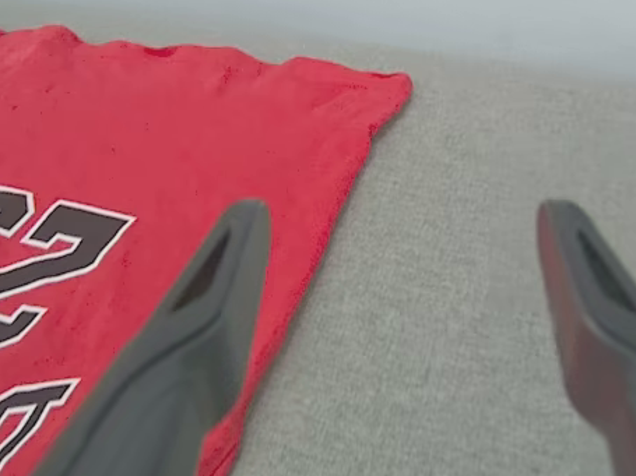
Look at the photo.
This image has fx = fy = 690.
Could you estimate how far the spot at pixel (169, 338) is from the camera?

About 8.2 cm.

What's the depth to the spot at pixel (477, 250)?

About 31.0 cm.

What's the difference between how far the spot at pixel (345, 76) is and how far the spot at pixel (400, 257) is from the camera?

About 10.4 cm.

